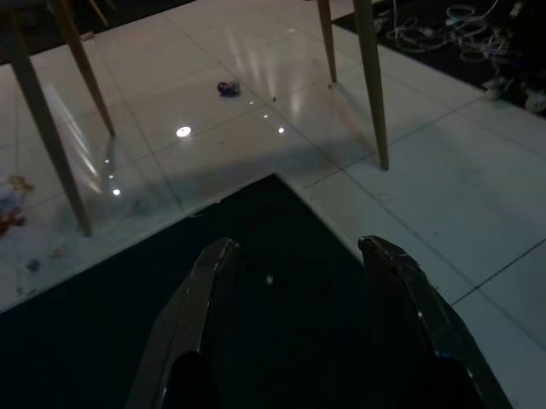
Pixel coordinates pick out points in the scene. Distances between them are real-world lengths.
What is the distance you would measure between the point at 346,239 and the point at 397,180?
0.288 meters

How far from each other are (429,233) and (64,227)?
1162 mm

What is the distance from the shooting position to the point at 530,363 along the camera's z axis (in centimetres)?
76.6

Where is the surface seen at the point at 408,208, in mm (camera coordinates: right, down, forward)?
(398, 13, 1052)

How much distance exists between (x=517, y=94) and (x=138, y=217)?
4.708 feet

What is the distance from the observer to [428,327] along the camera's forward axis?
0.235 ft

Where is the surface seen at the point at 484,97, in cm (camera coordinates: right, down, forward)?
(81.1, -41.5, 135.5)

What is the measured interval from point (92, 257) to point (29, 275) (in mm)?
197

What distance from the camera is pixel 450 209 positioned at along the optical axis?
3.383 ft

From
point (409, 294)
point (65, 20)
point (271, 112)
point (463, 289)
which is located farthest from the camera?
point (271, 112)

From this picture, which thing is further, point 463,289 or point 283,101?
point 283,101

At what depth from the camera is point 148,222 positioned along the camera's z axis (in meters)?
1.138

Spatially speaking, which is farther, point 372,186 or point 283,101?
point 283,101

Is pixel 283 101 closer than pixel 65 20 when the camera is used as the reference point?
No

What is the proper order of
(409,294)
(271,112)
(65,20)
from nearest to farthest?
(409,294)
(65,20)
(271,112)

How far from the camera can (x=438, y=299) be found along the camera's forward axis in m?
0.082

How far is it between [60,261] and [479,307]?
119.3cm

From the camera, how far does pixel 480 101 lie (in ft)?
4.404

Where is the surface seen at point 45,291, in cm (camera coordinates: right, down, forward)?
(-67.3, 25.7, 101.7)

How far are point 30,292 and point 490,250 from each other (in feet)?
4.291

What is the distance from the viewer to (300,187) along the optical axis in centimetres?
116.0

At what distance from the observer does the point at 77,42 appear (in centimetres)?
115.6

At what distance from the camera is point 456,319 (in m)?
0.079
